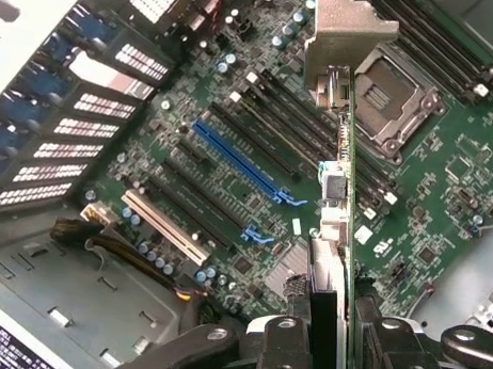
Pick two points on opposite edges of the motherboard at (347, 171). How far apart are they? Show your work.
Real span ~ 28.5 cm
Opposite edges: (191, 54), (460, 255)
Span in the image = sqrt((460 - 191)**2 + (255 - 54)**2) = 336 px
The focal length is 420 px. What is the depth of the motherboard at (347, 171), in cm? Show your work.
Depth = focal length * real span / span in the image = 420 * 28.5 / 336 = 35.6 cm
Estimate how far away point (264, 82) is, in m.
0.35
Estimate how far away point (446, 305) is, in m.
0.38
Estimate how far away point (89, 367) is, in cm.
22.4
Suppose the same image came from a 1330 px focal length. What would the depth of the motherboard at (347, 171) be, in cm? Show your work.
Depth = focal length * real span / span in the image = 1330 * 28.5 / 336 = 112.8 cm
